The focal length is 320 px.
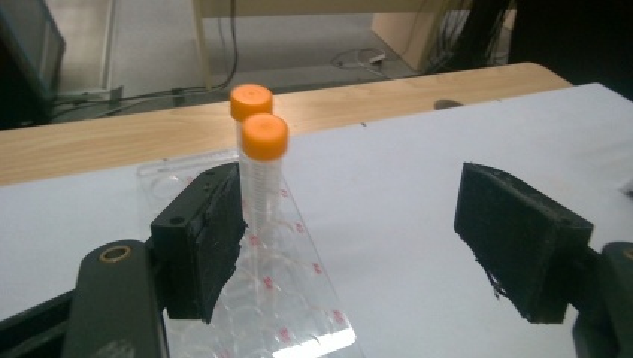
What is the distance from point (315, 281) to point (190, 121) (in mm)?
270

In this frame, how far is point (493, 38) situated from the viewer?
132.8cm

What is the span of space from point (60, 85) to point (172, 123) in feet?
4.97

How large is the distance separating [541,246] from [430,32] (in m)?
1.85

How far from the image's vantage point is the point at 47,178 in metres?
0.28

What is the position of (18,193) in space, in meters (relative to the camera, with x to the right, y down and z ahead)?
(-0.227, 0.012, 0.246)

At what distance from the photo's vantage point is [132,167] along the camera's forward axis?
10.81 inches

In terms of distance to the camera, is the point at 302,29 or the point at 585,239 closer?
the point at 585,239

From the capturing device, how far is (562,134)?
1.237ft

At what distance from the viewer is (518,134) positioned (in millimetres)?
367

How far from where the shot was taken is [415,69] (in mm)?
1854

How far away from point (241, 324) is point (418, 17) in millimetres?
1921

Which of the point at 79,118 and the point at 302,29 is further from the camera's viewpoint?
the point at 302,29

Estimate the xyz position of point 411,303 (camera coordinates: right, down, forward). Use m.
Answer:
(0.066, 0.086, 0.220)

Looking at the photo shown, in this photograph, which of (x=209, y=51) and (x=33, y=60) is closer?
(x=33, y=60)

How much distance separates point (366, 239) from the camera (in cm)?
25.1

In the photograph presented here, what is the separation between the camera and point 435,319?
0.21 m
